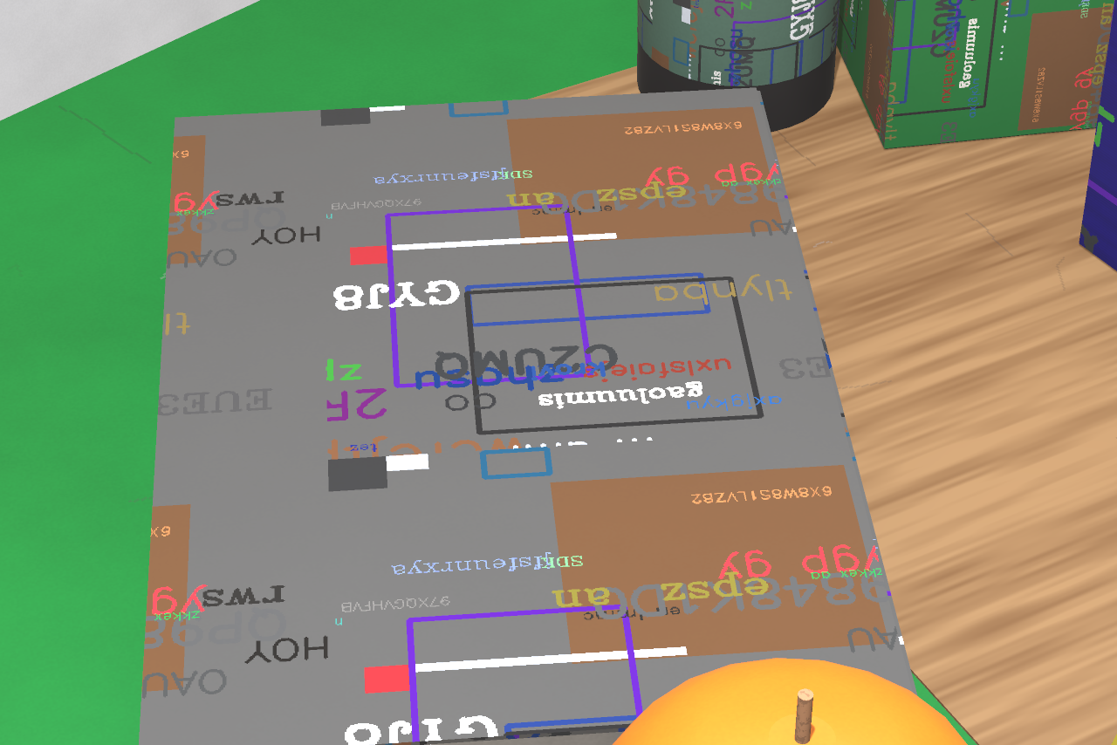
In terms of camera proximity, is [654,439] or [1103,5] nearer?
[654,439]

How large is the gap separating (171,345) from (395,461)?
6.5cm

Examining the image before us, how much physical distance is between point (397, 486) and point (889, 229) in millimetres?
166

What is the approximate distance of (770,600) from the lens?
509mm

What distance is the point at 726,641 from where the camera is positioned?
50.1 cm

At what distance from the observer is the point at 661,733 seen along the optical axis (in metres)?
0.43

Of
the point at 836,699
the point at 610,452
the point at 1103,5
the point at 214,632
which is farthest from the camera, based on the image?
the point at 1103,5

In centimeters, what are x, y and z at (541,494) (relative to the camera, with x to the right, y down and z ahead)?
(-0.4, 2.5, 53.4)

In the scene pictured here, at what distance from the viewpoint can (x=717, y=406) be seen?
555 mm

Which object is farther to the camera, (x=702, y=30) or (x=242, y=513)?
(x=702, y=30)

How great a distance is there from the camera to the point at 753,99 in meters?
0.65

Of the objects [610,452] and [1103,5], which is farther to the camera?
[1103,5]

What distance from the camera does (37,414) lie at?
1.933 feet

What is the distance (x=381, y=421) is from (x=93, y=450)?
72mm

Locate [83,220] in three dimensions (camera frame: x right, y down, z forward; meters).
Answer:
(-0.119, -0.038, 0.647)

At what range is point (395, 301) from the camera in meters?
0.58

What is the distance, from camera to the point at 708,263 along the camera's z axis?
1.952 feet

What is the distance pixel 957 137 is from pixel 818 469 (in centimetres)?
16.0

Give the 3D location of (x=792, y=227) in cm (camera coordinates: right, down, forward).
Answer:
(5.5, -3.4, 60.7)

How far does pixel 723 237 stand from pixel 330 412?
10.7cm

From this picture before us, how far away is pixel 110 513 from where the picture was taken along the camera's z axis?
563 mm

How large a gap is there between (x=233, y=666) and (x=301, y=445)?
2.56 inches

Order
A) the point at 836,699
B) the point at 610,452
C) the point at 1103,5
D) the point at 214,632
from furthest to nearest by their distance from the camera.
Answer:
the point at 1103,5, the point at 610,452, the point at 214,632, the point at 836,699
